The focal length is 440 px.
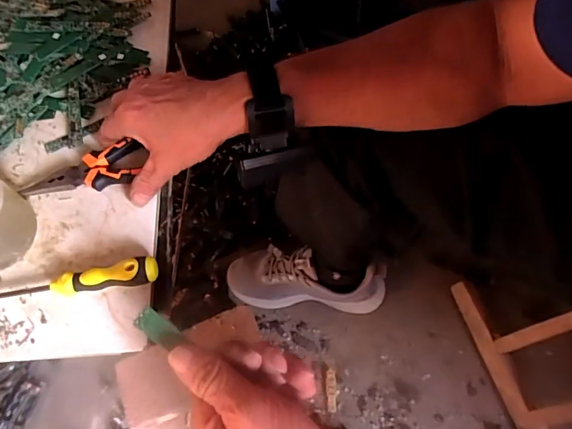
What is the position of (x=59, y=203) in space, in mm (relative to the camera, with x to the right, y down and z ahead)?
(-209, -10, 388)

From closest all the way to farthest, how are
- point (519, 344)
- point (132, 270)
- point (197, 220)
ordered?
point (132, 270) < point (519, 344) < point (197, 220)

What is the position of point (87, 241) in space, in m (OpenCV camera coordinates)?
(-0.173, 0.023, 0.370)

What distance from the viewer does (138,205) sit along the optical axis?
0.380 metres

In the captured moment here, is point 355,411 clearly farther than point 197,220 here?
No

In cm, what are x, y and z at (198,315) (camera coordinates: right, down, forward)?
(-15.8, 17.7, 78.9)

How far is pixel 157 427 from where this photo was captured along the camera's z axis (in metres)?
0.662

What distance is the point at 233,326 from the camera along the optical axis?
680 millimetres

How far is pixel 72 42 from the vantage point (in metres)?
0.447

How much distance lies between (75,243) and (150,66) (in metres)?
0.206

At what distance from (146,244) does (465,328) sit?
572 millimetres

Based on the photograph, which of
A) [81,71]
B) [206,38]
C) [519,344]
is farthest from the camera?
[206,38]

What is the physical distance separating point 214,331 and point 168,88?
0.425 metres

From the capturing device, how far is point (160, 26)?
0.483 m

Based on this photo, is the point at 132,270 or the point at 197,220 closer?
the point at 132,270

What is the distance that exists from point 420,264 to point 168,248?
1.696ft

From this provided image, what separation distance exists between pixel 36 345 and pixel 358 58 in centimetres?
32.9

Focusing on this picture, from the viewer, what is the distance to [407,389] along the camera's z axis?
0.724 m

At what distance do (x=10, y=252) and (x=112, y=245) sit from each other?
8.0 centimetres

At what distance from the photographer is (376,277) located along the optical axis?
0.701 metres

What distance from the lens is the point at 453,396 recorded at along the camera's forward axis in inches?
28.25

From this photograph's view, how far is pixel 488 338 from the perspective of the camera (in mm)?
724

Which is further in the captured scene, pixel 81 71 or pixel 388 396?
pixel 388 396
